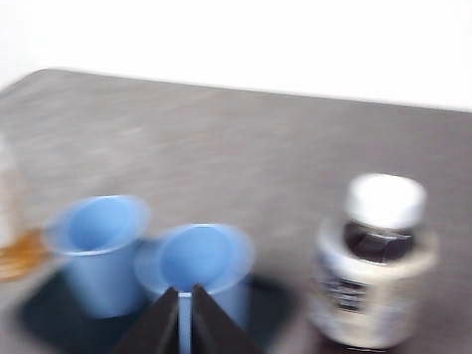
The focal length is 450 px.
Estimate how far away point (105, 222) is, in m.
0.460
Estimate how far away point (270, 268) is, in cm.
48.8
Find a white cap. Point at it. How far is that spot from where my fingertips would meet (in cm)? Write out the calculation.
Where the fingertips would meet: pixel (186, 301), depth ≈ 12.3 cm
White cap: pixel (384, 200), depth ≈ 25.2 cm
Forward = object depth − fingertip depth = 25.2 − 12.3 = 12.9 cm
Right of the fingertips ≈ 11.1 cm
Down from the fingertips ≈ -2.6 cm
Straight-line distance = √(forward² + right² + down²) = √(12.9² + 11.1² + (-2.6)²) = 17.2 cm
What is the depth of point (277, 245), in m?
0.514
